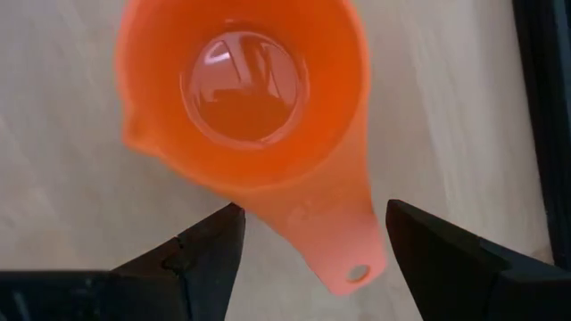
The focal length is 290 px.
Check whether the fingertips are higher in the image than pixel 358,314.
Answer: Yes.
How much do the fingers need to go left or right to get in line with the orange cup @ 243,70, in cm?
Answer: Left: 2.9 centimetres.
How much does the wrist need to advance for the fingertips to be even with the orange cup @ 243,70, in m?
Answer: ~0.032 metres.
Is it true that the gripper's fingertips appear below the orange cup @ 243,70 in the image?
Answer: Yes.
